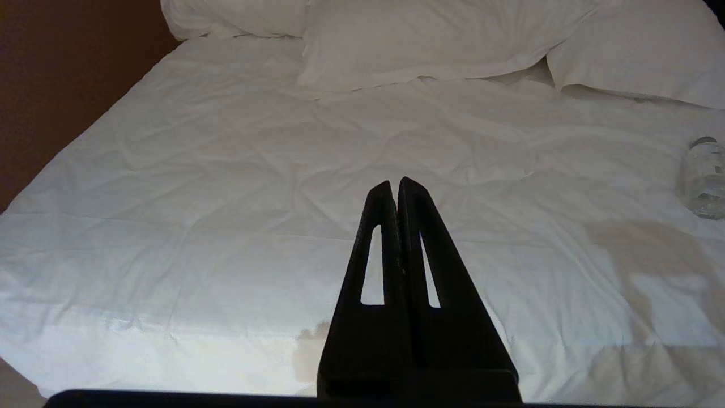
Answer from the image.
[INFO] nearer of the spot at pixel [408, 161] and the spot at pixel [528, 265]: The spot at pixel [528, 265].
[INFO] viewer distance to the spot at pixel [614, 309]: 48.1cm.
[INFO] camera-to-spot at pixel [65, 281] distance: 53.3cm.
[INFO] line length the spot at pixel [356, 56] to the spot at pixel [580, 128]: 52.7cm.
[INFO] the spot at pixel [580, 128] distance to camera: 75.6cm.
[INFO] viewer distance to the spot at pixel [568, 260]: 52.4cm.
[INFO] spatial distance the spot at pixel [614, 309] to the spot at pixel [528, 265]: 11.6cm.
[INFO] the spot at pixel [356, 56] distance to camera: 90.0cm.
